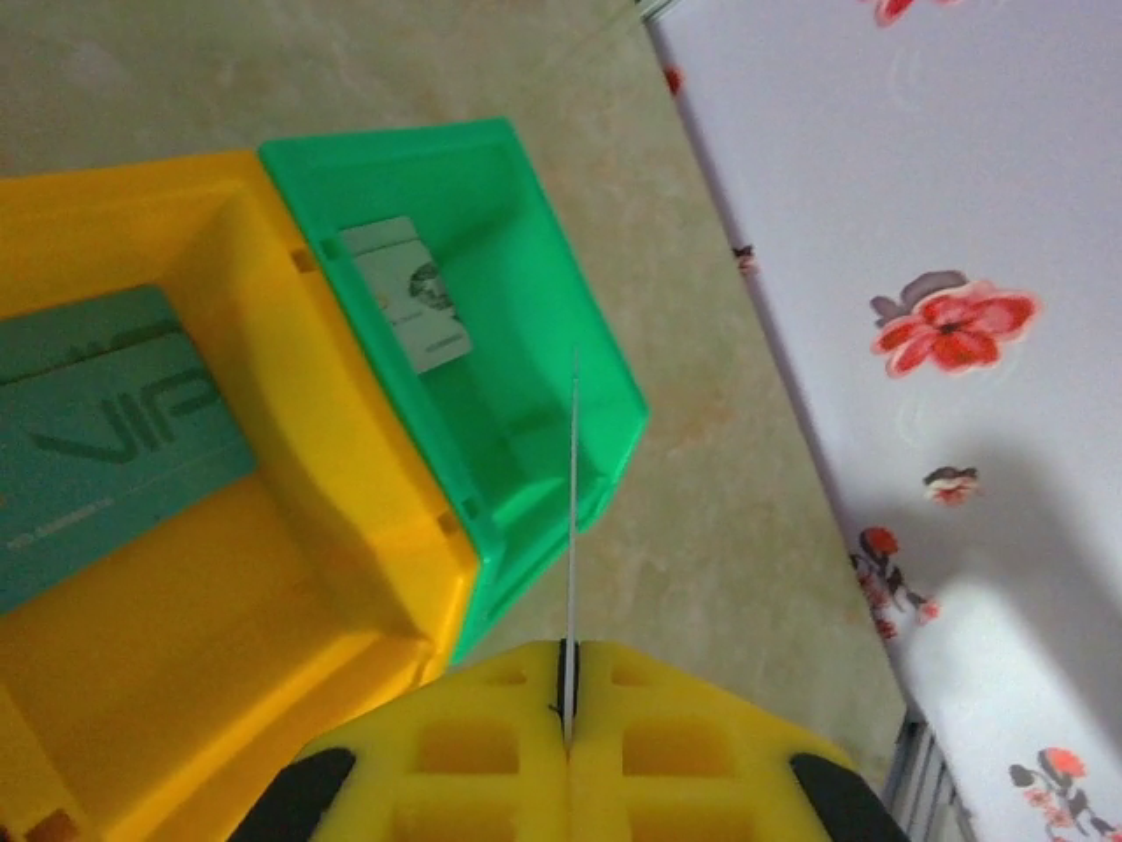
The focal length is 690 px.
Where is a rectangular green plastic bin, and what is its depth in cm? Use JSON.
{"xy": [484, 416], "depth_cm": 33.4}
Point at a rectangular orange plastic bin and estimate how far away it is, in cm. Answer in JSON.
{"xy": [286, 606], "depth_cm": 24.0}
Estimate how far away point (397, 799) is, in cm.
5.7
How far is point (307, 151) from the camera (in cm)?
20.6
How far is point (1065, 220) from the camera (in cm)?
49.5
